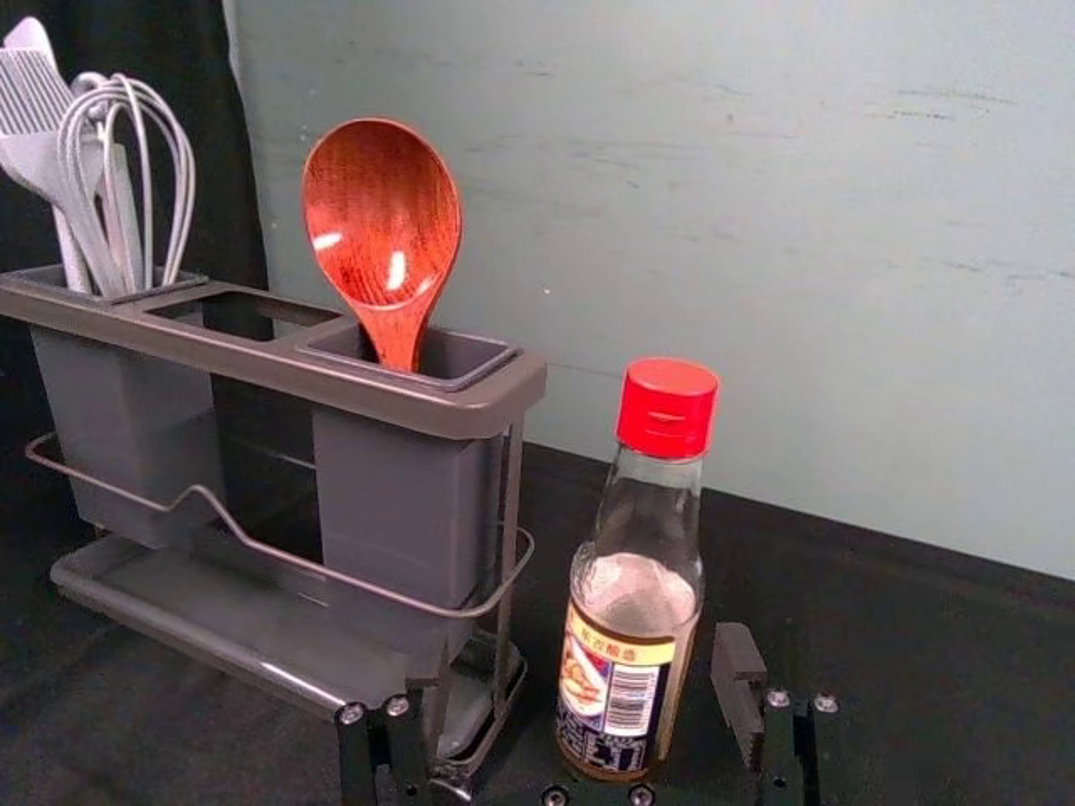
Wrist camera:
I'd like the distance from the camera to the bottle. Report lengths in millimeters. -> 219
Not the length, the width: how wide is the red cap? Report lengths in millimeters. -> 27
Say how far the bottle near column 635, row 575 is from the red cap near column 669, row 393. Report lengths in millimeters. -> 65
